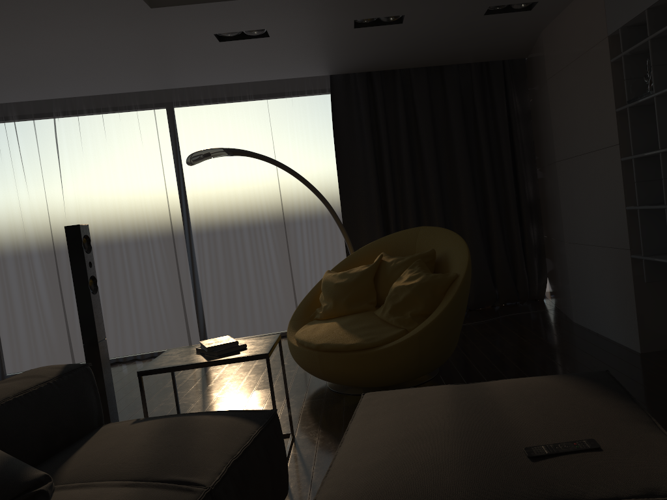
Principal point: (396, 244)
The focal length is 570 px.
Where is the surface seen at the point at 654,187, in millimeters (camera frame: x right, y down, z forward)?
(1621, -359, 3603)

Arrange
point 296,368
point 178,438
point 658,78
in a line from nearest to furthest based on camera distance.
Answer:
1. point 178,438
2. point 658,78
3. point 296,368

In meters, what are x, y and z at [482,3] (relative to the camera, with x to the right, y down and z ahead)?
(0.60, -1.67, 3.98)

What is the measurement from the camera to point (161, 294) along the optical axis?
5.66m

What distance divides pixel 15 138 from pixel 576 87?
16.7ft

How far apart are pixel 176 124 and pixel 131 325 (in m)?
2.04

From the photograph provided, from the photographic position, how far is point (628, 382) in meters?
3.30

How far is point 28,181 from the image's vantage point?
17.8ft

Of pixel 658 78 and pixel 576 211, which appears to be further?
pixel 576 211

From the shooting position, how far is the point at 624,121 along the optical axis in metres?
3.74

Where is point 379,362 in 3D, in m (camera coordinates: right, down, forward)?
(-0.10, 0.70, 3.40)

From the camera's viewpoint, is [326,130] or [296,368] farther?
[326,130]

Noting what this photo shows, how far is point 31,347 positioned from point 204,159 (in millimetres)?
3002

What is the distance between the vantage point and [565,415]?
5.95ft

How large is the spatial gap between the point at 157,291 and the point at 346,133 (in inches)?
96.6

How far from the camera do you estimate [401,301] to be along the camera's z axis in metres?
3.66

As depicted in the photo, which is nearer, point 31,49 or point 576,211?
point 31,49

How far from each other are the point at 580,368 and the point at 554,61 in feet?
8.15

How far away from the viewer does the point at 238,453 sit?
6.44 feet

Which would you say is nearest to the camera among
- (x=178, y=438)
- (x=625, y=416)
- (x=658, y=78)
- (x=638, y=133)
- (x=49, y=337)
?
(x=625, y=416)

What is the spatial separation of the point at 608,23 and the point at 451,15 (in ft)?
3.61

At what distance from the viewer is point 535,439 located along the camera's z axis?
65.7 inches

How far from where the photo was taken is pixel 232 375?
4592 mm
